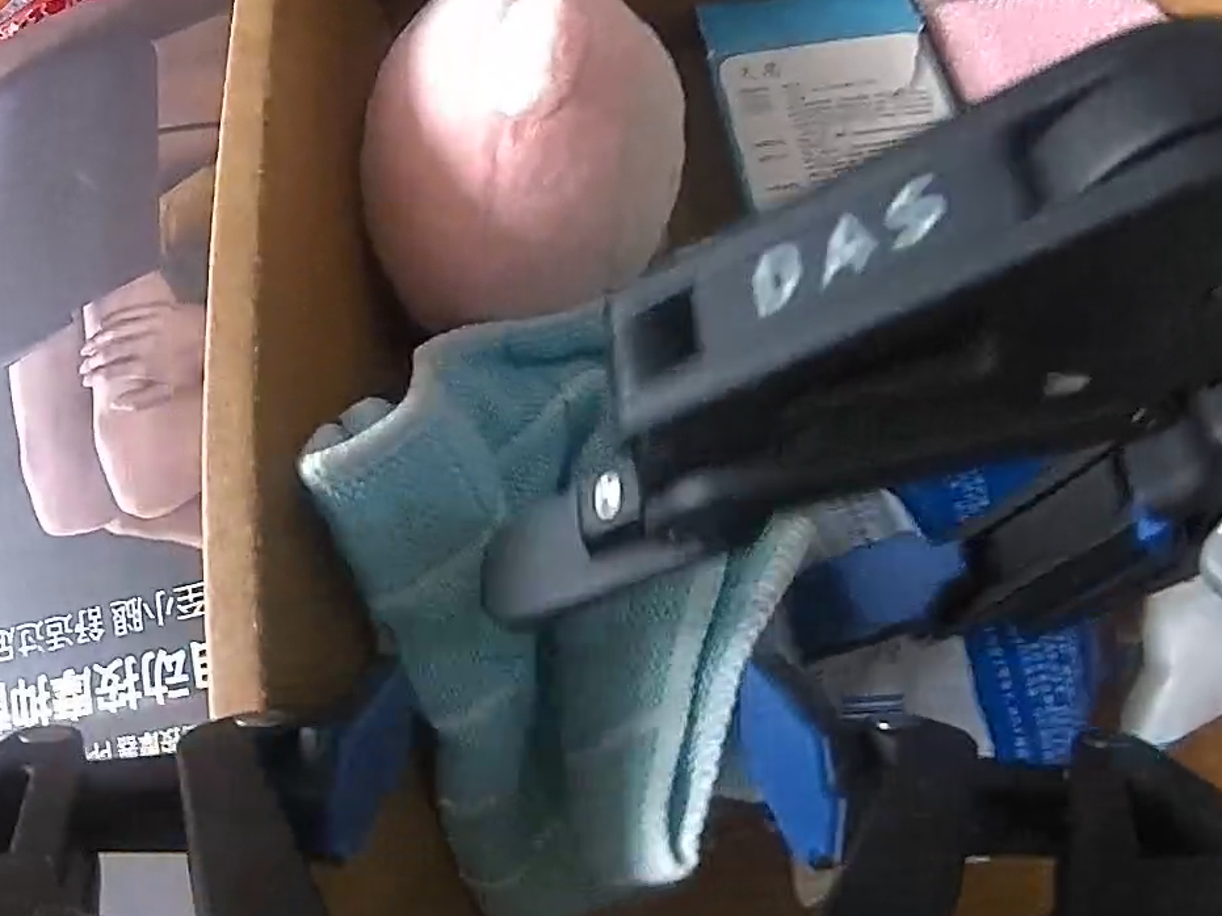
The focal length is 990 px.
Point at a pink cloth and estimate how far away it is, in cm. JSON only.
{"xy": [1037, 29], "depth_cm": 27.4}
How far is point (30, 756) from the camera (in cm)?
8.8
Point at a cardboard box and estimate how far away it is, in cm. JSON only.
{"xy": [251, 274], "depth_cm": 17.5}
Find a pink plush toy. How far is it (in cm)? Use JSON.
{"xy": [511, 142], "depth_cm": 20.0}
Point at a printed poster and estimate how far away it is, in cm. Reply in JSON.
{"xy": [13, 391], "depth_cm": 37.2}
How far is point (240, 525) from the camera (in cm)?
16.0
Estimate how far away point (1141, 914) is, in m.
0.061
